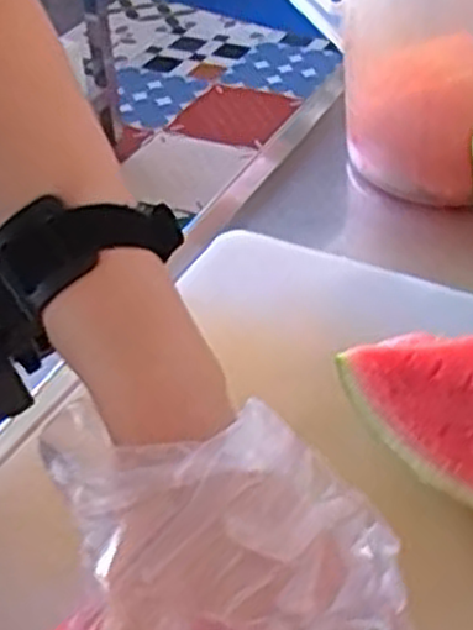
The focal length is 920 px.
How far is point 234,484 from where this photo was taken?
12.37 inches

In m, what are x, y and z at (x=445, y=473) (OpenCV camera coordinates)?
(0.100, 0.074, 0.446)

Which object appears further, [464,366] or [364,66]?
[364,66]

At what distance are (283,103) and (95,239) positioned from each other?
2377 mm

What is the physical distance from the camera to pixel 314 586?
0.30m

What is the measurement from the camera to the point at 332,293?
0.62m

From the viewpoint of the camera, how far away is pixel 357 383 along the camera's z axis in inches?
18.58

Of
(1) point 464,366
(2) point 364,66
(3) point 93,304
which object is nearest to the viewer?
(3) point 93,304

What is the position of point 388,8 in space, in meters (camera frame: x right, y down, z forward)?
(0.105, -0.212, 0.609)

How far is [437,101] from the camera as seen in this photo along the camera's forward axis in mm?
625

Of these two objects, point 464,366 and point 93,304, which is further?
point 464,366

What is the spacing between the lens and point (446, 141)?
2.092 ft

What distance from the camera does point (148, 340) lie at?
1.141 ft

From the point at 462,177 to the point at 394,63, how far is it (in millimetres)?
95

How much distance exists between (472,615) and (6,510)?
232mm

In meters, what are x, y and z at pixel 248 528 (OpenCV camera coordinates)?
(0.005, 0.067, 0.308)

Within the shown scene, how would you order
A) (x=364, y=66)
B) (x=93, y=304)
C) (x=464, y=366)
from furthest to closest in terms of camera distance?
1. (x=364, y=66)
2. (x=464, y=366)
3. (x=93, y=304)

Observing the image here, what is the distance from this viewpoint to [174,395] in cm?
34.0

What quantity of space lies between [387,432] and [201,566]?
0.618 ft

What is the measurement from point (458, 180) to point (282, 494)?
15.20 inches

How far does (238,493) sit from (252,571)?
0.087 ft

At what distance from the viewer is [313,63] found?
2.87 m

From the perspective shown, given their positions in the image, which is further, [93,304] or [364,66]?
[364,66]
